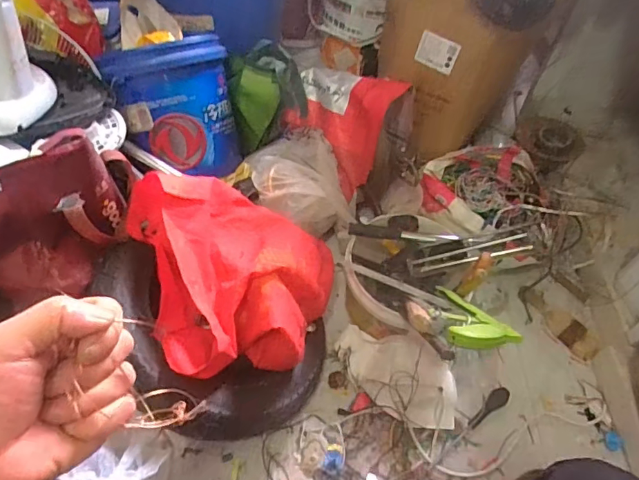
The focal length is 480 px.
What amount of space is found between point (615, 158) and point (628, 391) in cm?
59.2

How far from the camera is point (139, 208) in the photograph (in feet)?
2.51

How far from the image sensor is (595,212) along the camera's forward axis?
3.563 feet

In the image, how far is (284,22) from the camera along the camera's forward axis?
1.44 meters

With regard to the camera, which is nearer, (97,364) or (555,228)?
(97,364)

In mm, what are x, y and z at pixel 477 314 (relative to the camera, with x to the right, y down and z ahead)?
(235, 111, 724)

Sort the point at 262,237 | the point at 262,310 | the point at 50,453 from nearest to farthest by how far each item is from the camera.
1. the point at 50,453
2. the point at 262,310
3. the point at 262,237

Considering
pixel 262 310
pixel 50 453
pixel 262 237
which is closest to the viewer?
pixel 50 453

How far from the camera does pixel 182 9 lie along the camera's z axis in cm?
107.7

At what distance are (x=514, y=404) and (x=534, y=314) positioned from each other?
8.03 inches

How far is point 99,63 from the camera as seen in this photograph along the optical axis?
0.86 metres

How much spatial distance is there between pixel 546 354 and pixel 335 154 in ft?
1.93

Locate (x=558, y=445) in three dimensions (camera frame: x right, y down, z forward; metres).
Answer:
(0.421, 0.362, 0.853)

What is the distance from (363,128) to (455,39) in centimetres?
23.7

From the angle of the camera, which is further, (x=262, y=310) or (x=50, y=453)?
(x=262, y=310)

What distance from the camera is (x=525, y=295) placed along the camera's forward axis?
102.8 centimetres

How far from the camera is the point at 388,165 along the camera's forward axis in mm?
985

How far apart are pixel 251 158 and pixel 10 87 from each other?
0.45 meters

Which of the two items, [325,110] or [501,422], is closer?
[501,422]

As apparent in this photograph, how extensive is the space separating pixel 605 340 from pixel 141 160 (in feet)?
3.14

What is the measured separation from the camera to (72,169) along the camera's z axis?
2.098 ft

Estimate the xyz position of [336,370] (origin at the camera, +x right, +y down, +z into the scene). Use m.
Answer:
(0.031, 0.242, 0.899)

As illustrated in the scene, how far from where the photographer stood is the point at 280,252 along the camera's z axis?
0.74 meters
